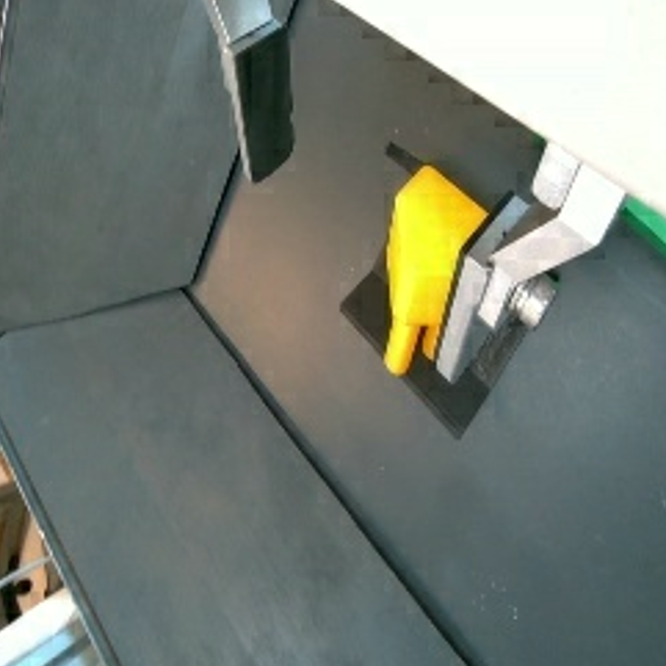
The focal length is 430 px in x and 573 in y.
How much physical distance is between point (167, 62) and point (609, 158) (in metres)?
0.408

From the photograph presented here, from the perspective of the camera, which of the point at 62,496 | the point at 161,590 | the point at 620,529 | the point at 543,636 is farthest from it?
the point at 62,496

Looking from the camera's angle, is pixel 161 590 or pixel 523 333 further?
pixel 161 590

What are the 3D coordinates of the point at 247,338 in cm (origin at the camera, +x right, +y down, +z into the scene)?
(-8.9, 0.4, 44.7)

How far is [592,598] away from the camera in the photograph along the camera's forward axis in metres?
0.308

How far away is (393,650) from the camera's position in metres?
0.351

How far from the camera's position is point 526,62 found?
69 millimetres

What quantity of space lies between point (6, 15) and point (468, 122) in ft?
1.294

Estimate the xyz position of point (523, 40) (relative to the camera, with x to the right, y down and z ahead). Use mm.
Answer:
(30, -35, 68)

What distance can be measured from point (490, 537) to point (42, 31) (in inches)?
19.38

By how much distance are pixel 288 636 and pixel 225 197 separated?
318mm

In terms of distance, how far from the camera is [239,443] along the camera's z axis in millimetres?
417

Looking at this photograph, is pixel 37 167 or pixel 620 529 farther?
pixel 37 167

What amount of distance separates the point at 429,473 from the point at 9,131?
17.59 inches

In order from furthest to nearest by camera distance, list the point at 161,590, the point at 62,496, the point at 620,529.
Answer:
the point at 62,496, the point at 161,590, the point at 620,529

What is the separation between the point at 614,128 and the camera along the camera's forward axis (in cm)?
6.5

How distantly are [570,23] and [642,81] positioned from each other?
0.039 ft

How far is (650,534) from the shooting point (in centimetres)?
28.7

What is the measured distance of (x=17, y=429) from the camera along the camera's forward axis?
0.424 m

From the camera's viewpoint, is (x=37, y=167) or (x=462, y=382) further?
(x=37, y=167)

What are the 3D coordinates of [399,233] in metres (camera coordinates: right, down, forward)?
(0.039, -0.044, 0.254)

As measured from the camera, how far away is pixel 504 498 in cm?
33.2

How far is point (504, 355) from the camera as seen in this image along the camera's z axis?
0.317 meters
